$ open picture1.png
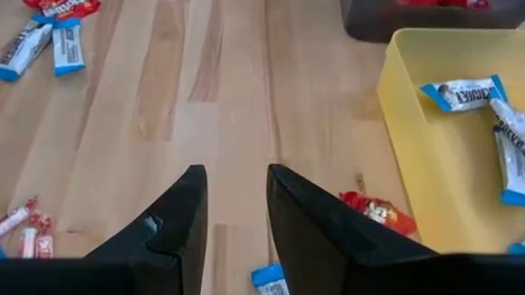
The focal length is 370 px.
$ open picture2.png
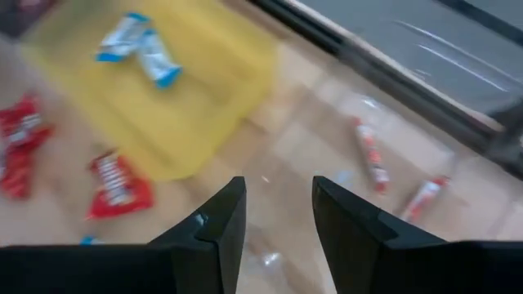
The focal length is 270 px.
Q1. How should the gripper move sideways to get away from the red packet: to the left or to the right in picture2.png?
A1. right

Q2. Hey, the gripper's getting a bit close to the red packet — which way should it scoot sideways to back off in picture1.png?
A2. left

